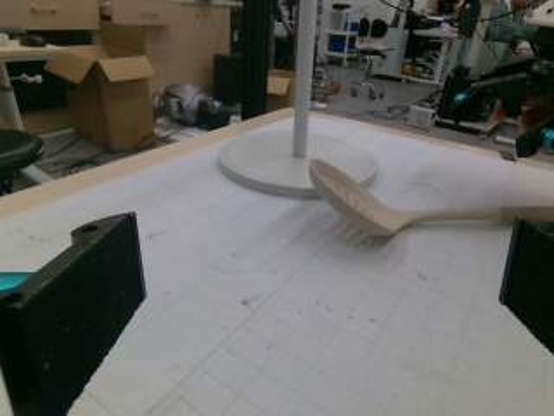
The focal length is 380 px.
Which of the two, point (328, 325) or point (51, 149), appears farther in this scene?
point (51, 149)

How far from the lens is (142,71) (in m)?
2.086

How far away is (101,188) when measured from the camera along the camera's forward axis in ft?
1.357

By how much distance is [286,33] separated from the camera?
10.602 ft

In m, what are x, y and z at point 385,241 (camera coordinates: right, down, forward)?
(0.101, 0.032, 0.350)

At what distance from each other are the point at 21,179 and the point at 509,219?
1944 mm

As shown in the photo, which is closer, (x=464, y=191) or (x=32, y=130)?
(x=464, y=191)

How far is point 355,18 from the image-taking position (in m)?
3.825

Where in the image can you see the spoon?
(367, 208)

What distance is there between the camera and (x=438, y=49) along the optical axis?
379.1cm

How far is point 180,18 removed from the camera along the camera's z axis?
2.747 m

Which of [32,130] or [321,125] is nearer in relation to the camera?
[321,125]

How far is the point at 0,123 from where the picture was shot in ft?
5.576

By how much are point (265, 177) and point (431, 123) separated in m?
2.840

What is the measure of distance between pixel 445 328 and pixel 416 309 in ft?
0.076

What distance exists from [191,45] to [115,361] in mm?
3043

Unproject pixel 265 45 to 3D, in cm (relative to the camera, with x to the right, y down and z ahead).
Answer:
(-4.4, -63.8, 147.9)

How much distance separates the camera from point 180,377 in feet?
0.699
